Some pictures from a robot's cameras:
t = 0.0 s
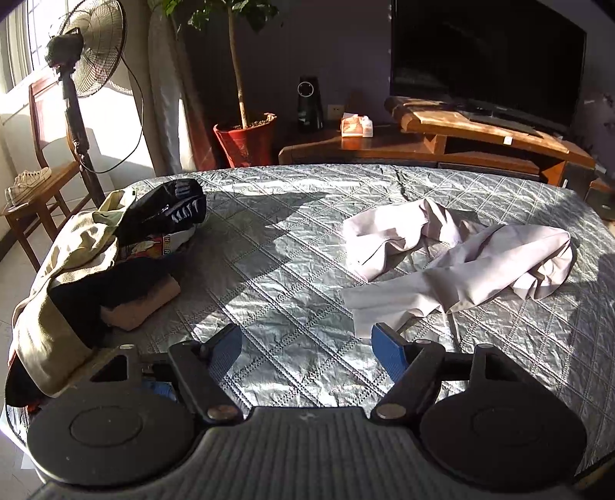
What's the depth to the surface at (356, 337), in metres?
0.302 meters
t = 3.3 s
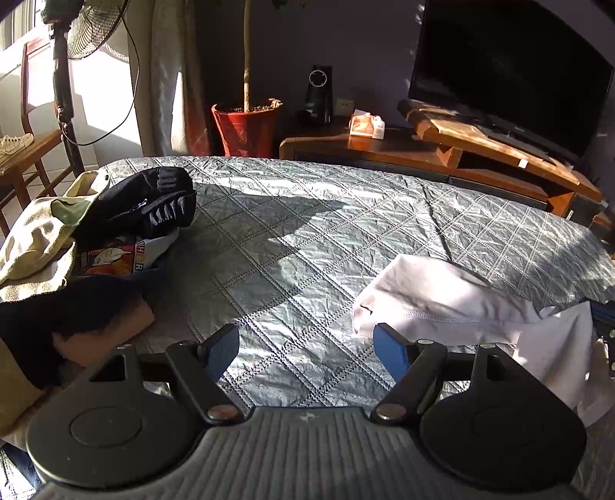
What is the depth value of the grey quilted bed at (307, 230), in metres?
0.376 meters
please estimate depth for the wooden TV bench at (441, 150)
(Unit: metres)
0.938 meters
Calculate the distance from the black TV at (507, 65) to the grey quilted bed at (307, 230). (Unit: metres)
1.094 meters
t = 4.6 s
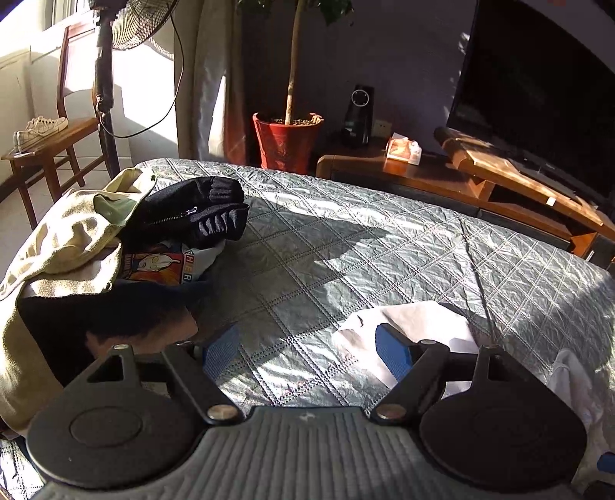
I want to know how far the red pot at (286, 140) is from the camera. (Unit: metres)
0.891 meters
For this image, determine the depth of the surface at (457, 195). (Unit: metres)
0.898 meters
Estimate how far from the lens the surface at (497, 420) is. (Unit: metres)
0.049 meters
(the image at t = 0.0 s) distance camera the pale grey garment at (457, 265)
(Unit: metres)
0.349 meters
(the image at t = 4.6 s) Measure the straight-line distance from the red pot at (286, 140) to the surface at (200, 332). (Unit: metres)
0.781 meters
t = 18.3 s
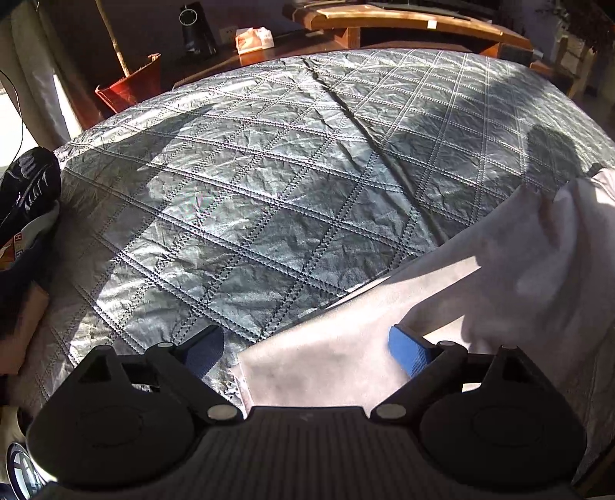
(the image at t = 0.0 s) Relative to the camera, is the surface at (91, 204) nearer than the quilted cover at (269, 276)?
nope
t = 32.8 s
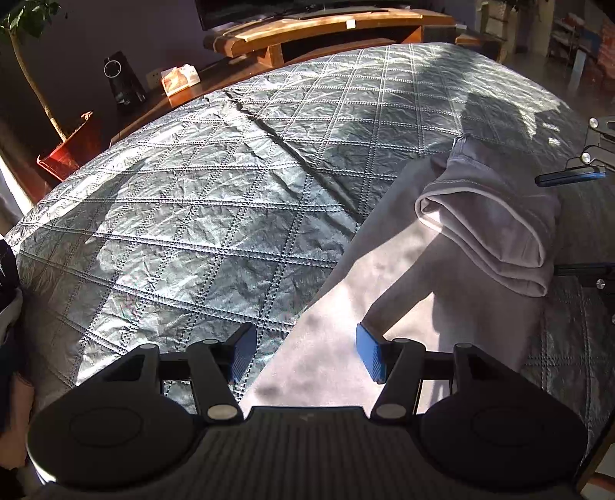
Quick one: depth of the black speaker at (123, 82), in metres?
0.701 meters
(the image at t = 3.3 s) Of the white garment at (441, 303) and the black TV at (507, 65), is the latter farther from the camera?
yep
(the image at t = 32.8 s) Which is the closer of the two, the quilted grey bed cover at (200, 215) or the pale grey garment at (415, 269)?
the pale grey garment
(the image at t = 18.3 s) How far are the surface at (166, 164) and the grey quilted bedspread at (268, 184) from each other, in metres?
0.131 meters
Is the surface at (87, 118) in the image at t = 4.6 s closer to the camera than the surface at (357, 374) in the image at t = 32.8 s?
nope
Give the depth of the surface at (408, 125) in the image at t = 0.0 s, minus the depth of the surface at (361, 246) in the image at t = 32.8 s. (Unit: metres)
0.726 meters
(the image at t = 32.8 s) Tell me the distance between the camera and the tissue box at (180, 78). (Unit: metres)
0.773 meters
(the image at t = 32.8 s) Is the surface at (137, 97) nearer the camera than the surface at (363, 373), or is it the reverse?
the surface at (363, 373)
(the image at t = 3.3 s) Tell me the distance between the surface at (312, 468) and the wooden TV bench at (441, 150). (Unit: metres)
1.126 meters
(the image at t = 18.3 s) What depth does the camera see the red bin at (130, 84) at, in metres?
0.626 meters
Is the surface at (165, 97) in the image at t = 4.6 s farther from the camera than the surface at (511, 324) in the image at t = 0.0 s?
yep
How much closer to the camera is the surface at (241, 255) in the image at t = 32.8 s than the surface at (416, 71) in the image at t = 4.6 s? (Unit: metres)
0.706 meters
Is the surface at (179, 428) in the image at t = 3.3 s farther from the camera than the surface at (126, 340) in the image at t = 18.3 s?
nope
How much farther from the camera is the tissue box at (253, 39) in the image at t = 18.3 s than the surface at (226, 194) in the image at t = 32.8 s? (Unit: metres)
0.508 meters
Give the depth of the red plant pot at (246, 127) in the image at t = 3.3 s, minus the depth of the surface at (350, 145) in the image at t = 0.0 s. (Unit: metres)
-0.187 meters
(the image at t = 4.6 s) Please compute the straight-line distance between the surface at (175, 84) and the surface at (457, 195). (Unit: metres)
1.076 meters
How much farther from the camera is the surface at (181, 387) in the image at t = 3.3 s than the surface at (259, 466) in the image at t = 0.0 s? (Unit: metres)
0.027 meters
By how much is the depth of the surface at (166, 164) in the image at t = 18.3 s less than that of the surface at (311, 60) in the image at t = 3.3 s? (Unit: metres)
0.662 meters
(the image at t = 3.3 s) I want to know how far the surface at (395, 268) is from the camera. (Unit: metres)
0.338 meters
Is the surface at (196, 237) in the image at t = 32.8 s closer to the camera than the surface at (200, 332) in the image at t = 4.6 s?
yep
